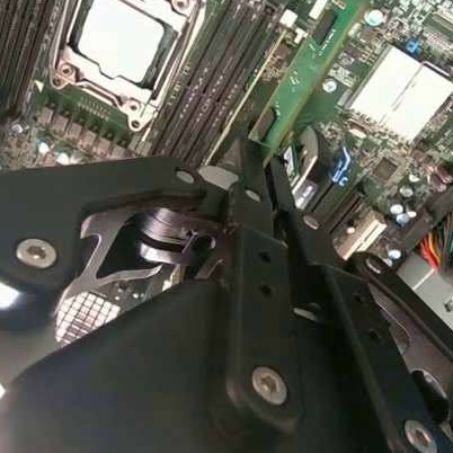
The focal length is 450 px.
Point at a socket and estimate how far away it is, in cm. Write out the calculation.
Pixel: (122, 34)
Opposite edges: (65, 15), (184, 60)
Size in pixels = √((184 - 65)² + (60 - 15)²) = 127 px
Actual size ≈ 7.4 cm
Depth = focal length · actual size / size in pixels = 450 · 7.4 / 127 = 26.2 cm
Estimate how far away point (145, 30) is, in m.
0.256
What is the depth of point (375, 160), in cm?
28.6
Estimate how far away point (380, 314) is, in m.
0.094
